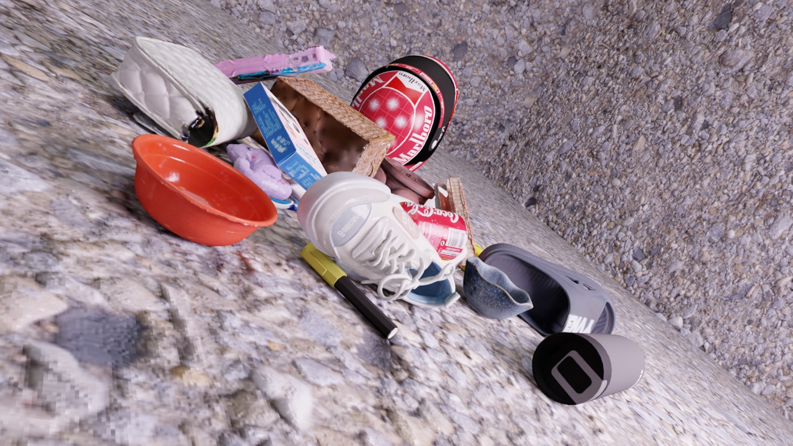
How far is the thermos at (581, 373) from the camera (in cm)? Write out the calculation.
Edge pixels: (532, 366), (644, 366)
Actual size parallel to the image plane ≈ 14.8 cm
Apparent size = 644 − 532 = 112 px
Focal length ≈ 570 px
Depth = focal length × actual size / apparent size = 570 × 14.8 / 112 = 75.3 cm
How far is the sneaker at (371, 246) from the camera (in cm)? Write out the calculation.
Edge pixels: (311, 185), (455, 301)
Actual size parallel to the image plane ≈ 18.8 cm
Apparent size = √((455 − 311)² + (301 − 185)²) = 185 px
Depth = focal length × actual size / apparent size = 570 × 18.8 / 185 = 57.9 cm
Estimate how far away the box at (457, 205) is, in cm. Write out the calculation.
Edge pixels: (445, 182), (464, 270)
Actual size parallel to the image plane ≈ 14.9 cm
Apparent size = √((464 − 445)² + (270 − 182)²) = 90 px
Depth = focal length × actual size / apparent size = 570 × 14.9 / 90 = 94.4 cm
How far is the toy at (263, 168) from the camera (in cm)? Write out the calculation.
Edge pixels: (229, 144), (290, 195)
Actual size parallel to the image plane ≈ 9.5 cm
Apparent size = √((290 − 229)² + (195 − 144)²) = 80 px
Depth = focal length × actual size / apparent size = 570 × 9.5 / 80 = 67.7 cm
